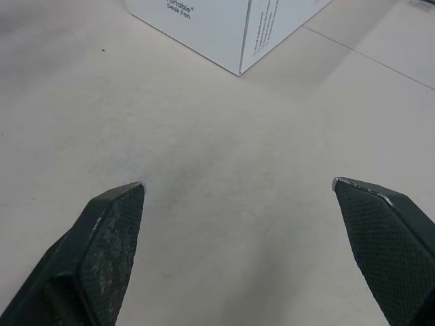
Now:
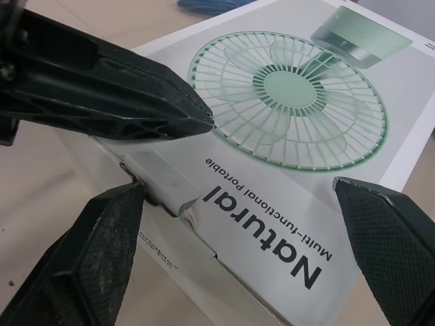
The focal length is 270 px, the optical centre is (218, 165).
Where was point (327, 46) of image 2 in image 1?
out of view
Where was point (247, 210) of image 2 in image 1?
out of view
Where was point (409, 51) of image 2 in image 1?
out of view
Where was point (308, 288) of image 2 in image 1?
out of view
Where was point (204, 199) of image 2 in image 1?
out of view
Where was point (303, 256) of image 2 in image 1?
out of view
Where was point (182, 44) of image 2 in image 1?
out of view
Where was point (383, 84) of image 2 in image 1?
out of view
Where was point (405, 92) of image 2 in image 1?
out of view
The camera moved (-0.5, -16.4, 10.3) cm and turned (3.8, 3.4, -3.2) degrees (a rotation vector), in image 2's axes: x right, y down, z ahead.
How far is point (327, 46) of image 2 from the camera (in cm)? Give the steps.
Same point in image 1: out of view, so can't triangulate
Depth by eye ≈ 17.7 cm
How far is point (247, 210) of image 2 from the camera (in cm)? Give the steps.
Same point in image 1: out of view, so can't triangulate
Depth by eye ≈ 10.2 cm
